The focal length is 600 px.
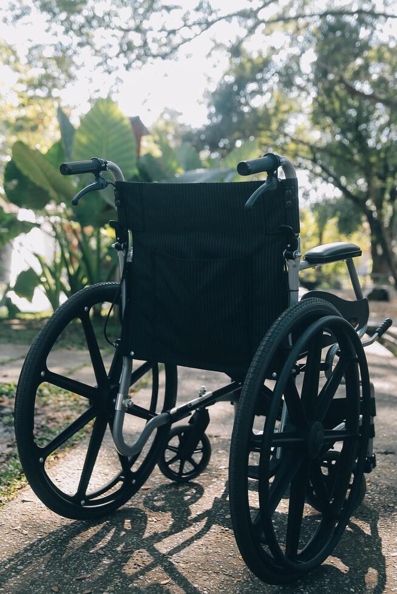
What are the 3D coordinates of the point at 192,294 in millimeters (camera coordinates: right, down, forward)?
(-21, -7, 1999)

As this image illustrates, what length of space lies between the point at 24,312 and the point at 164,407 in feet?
22.4

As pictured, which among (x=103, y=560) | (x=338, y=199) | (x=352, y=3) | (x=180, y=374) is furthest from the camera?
(x=338, y=199)

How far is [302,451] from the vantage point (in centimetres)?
179

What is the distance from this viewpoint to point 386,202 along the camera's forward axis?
74.4ft

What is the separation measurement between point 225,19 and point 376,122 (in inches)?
386

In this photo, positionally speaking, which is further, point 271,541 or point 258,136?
point 258,136

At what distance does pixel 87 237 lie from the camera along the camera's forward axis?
281 inches

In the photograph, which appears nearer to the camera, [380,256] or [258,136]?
[258,136]

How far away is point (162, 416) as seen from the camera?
2.22m

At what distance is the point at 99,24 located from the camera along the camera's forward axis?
955 cm

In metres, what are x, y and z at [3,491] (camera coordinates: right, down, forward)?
(-0.76, 0.76, 2.33)

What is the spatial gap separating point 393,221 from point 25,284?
19867mm

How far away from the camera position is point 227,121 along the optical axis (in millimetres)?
17062

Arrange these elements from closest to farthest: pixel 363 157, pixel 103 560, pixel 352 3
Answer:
pixel 103 560 < pixel 352 3 < pixel 363 157

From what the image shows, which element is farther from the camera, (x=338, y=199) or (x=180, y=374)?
(x=338, y=199)

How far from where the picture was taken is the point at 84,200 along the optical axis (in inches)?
245

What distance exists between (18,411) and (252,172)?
1.03 m

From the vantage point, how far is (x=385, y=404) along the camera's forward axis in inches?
154

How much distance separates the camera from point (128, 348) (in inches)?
84.3

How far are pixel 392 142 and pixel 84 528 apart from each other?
18297 millimetres

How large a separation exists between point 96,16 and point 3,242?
4432 millimetres

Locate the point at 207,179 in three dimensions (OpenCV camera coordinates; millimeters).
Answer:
(93, -1172, 5914)
